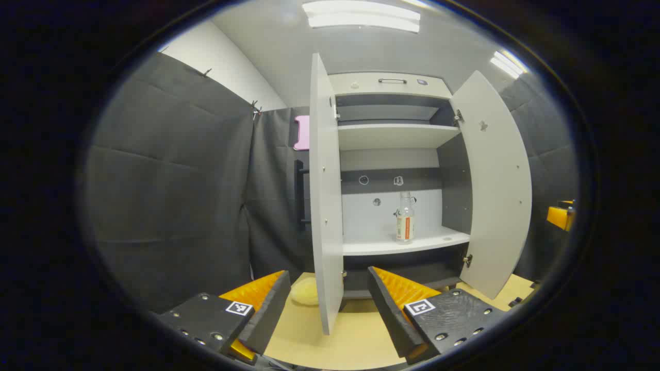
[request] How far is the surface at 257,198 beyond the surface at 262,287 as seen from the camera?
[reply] about 90.4 centimeters
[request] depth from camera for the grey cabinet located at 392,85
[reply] about 49.7 centimeters
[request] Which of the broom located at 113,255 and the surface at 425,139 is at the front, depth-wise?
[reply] The camera can't see the broom from here.
